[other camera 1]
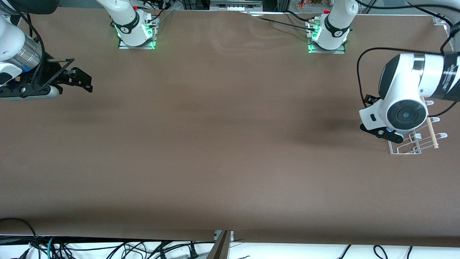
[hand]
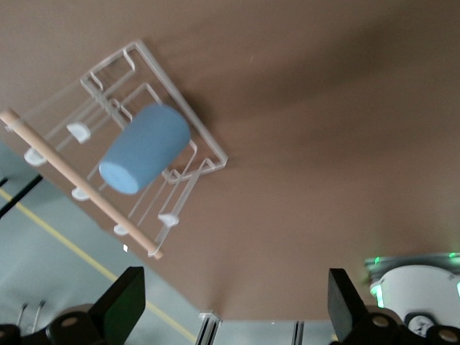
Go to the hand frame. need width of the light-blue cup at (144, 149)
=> 0.070 meters
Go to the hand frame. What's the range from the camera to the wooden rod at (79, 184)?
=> 0.360 meters
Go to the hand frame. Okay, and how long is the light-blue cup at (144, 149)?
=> 0.124 meters
